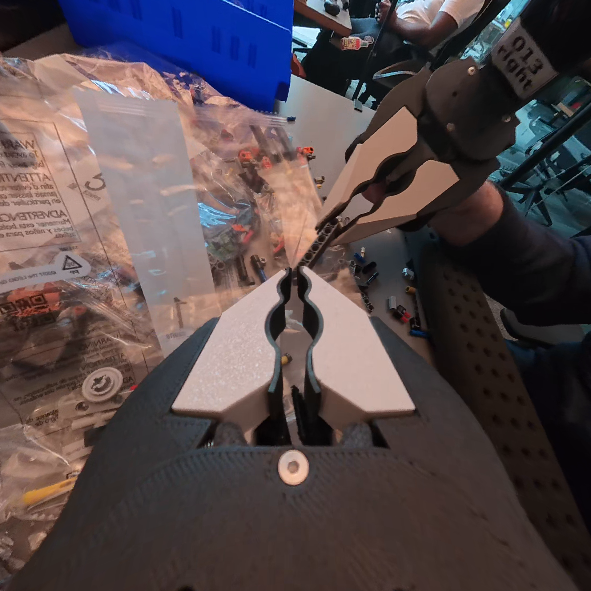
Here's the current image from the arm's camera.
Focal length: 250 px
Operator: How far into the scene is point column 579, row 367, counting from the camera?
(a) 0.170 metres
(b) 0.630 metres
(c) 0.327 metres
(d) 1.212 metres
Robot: c
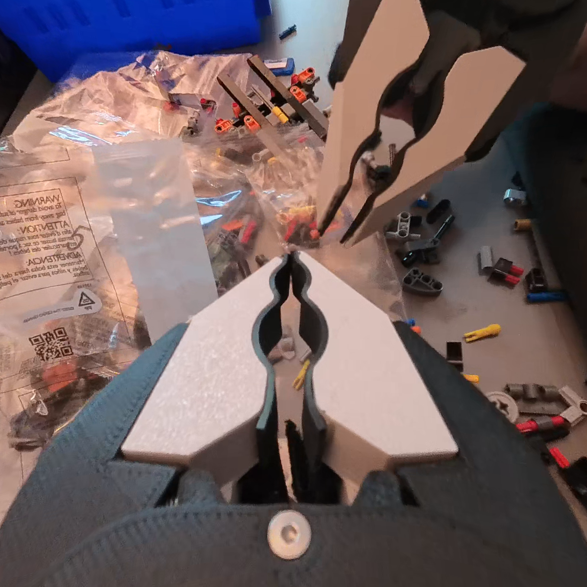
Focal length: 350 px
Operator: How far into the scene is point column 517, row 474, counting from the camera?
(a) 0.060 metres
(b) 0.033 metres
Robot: a
